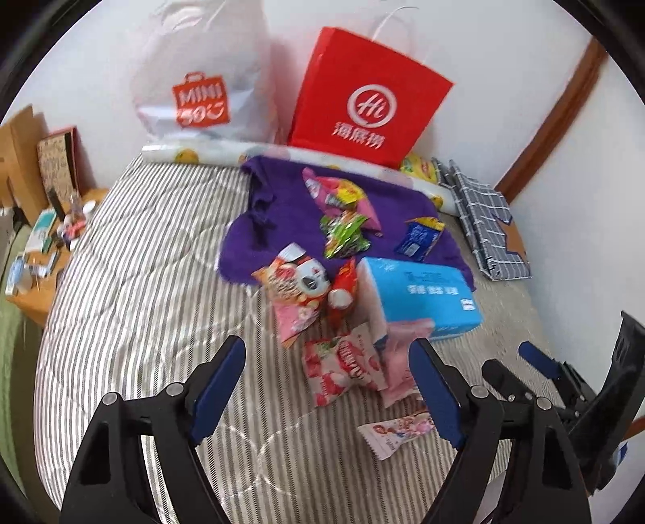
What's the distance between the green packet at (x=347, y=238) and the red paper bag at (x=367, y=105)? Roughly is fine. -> approx. 27 centimeters
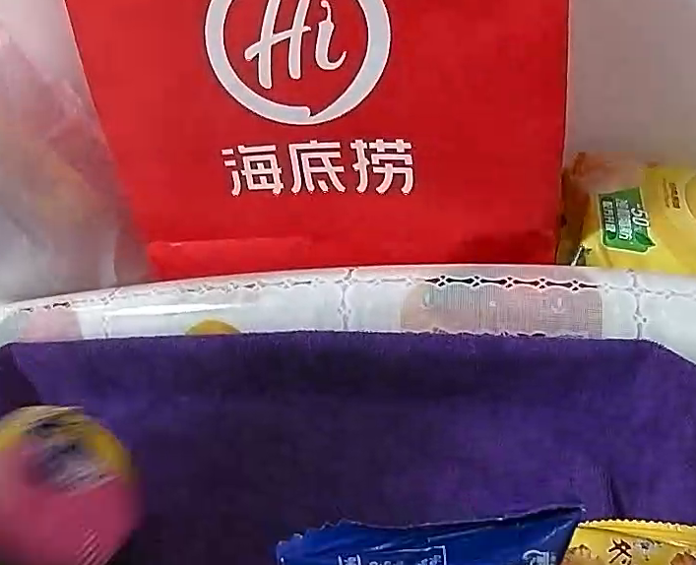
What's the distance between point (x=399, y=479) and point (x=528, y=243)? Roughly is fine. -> approx. 13 centimeters
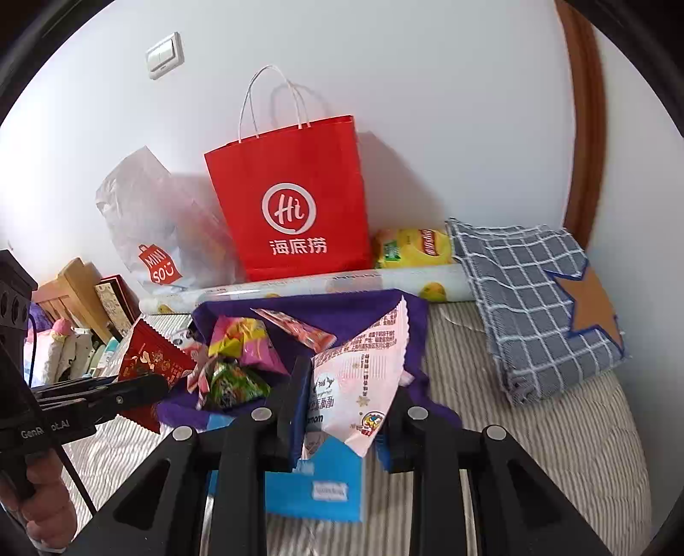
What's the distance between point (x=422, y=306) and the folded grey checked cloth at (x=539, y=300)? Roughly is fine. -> approx. 18 centimeters
